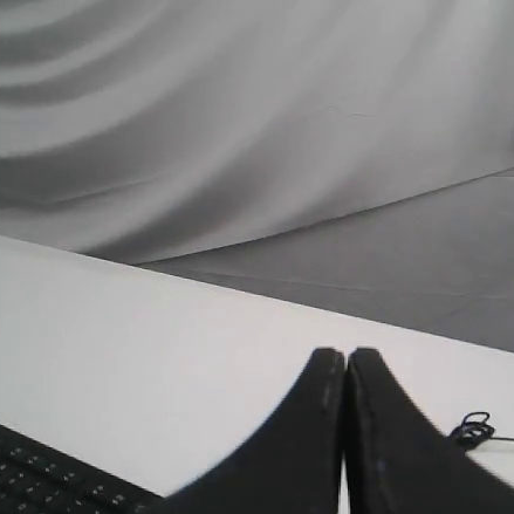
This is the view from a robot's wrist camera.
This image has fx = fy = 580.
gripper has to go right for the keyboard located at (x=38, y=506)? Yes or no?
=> No.
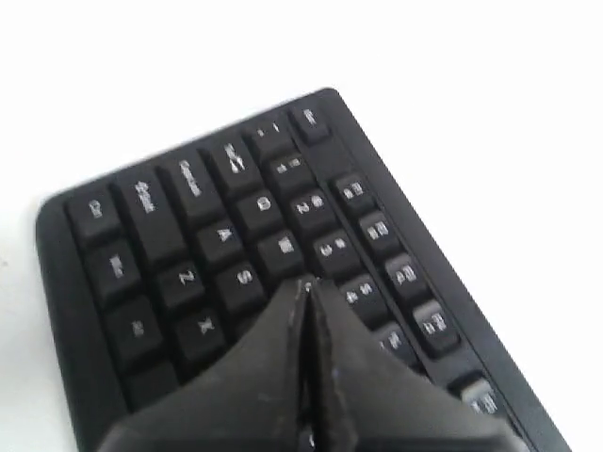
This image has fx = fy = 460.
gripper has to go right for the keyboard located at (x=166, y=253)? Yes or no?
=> No.
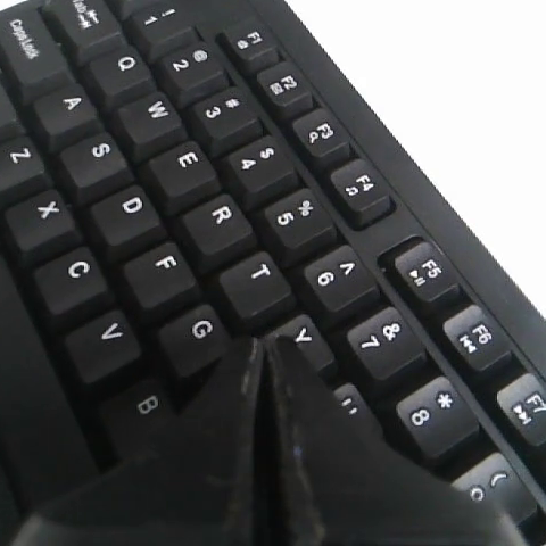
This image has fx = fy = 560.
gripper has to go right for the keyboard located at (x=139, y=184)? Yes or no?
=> No.
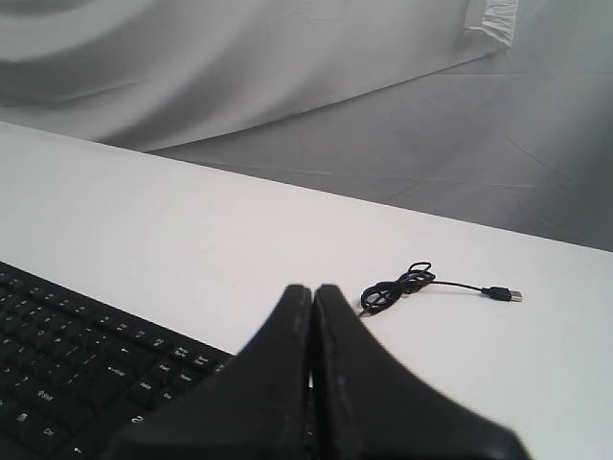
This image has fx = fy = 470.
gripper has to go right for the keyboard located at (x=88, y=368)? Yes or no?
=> No.
